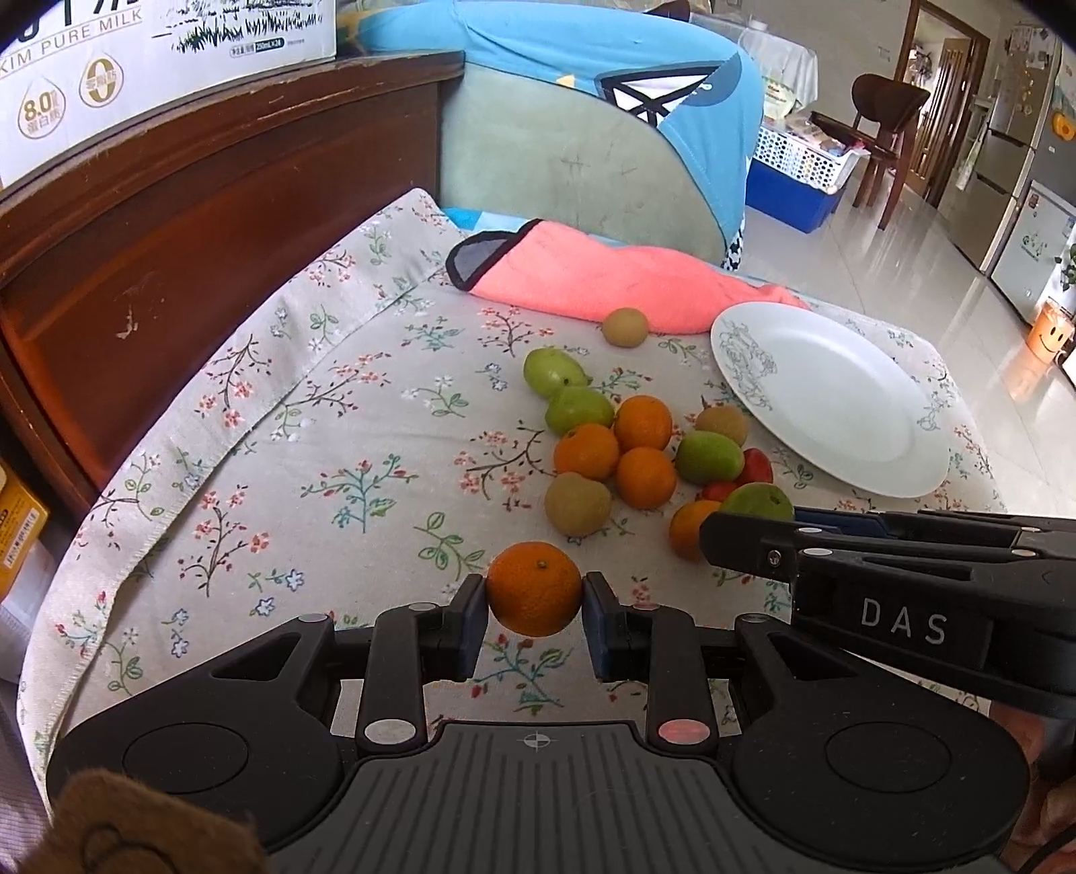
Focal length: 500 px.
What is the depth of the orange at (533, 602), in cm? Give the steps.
Real span ≈ 2.8 cm
Edge pixels: (533, 542), (533, 637)
Span in the image = 637 - 542 = 95 px
Depth = focal length * real span / span in the image = 500 * 2.8 / 95 = 14.7 cm
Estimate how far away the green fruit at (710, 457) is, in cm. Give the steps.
Real span ≈ 2.7 cm
Edge pixels: (705, 485), (715, 433)
Span in the image = sqrt((715 - 705)^2 + (485 - 433)^2) = 53 px
Depth = focal length * real span / span in the image = 500 * 2.7 / 53 = 25.5 cm
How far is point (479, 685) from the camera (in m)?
0.182
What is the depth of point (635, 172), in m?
0.423
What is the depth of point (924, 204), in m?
2.842
